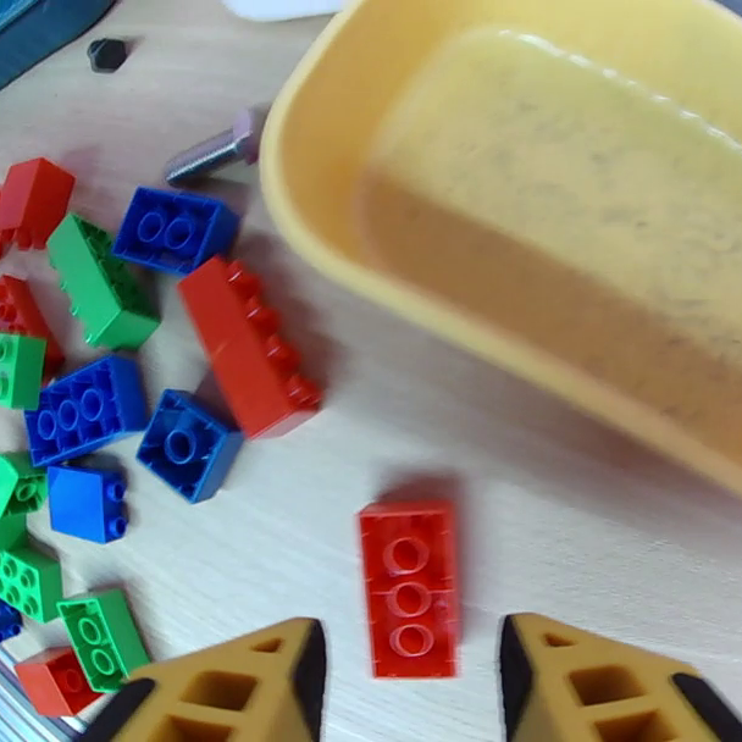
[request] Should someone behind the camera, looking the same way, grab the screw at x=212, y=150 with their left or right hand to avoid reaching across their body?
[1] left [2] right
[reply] [1] left
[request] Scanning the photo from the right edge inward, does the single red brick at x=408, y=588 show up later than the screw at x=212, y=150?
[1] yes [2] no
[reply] [2] no
